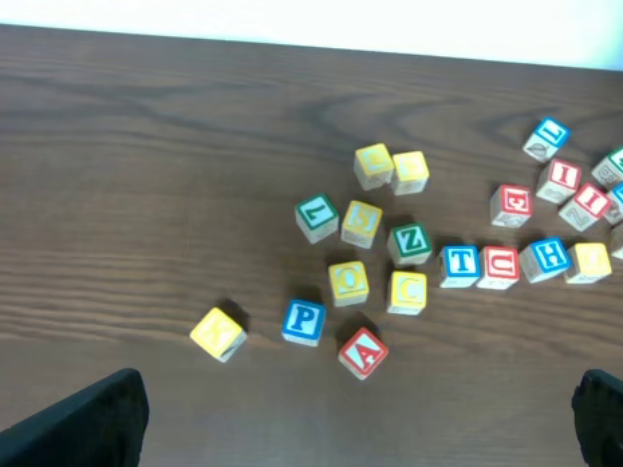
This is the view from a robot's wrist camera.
Prompt: how wide is the yellow cube at pixel <349, 281>, more than 0.02 metres?
(a) No (b) Yes
Response: b

Prompt: Could a parallel gripper set to 0.01 metres close around the yellow-faced cube at pixel <409, 283>?
(a) Yes (b) No
Response: b

